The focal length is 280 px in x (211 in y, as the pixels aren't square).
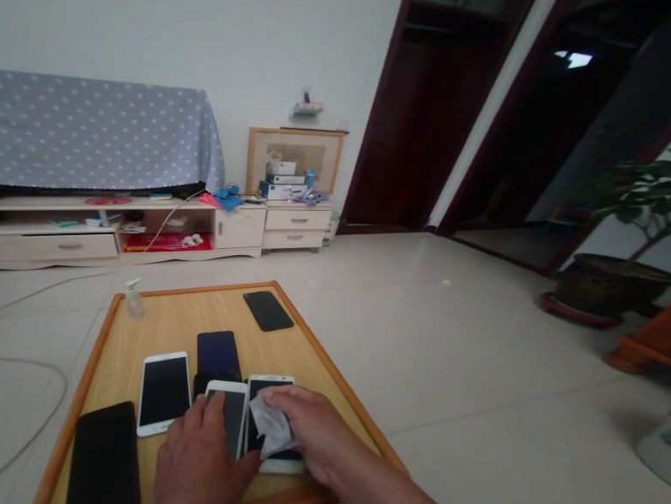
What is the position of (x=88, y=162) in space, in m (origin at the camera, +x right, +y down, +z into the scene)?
(-1.324, -0.654, 1.181)

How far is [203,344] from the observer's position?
0.517 meters

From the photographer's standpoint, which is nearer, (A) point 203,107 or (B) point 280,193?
(A) point 203,107

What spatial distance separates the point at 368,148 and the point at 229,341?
2235mm

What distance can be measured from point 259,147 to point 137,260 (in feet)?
4.186

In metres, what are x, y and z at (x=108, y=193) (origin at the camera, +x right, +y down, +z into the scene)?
(-1.367, -0.477, 1.374)

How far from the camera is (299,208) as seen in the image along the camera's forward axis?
5.869 ft

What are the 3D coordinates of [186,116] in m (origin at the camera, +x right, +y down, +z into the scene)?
(-0.765, -0.958, 1.265)

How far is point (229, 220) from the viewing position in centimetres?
156.6

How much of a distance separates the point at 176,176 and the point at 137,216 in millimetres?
492

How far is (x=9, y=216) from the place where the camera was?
3.620 feet

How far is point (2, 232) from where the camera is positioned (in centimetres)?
112.4

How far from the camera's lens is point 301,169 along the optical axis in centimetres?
198.2

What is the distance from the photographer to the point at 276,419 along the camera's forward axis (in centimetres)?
34.9

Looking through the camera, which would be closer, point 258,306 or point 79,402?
point 79,402

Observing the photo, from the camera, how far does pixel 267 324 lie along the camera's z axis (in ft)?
2.014

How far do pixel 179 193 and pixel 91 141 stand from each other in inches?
22.97

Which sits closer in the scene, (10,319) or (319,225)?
(10,319)

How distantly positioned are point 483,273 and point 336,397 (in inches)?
88.89

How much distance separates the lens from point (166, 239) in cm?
168.1

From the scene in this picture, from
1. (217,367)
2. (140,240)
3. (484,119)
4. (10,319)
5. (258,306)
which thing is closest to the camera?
(217,367)

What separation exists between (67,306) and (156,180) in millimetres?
1034

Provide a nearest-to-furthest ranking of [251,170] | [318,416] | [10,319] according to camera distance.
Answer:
1. [318,416]
2. [10,319]
3. [251,170]
